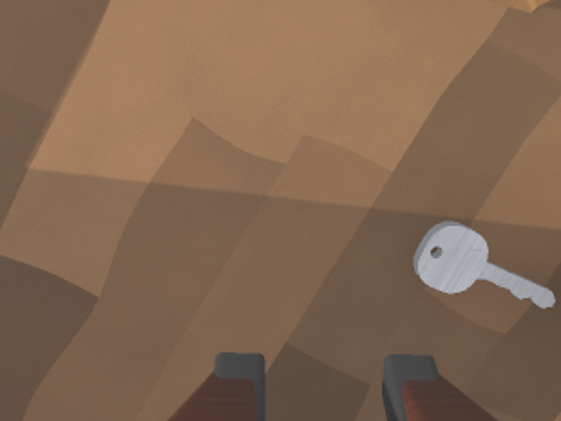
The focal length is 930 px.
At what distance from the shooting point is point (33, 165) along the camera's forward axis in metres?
0.255

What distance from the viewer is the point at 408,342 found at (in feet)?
1.001

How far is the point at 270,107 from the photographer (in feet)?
0.874

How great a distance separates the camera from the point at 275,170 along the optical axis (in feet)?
0.897
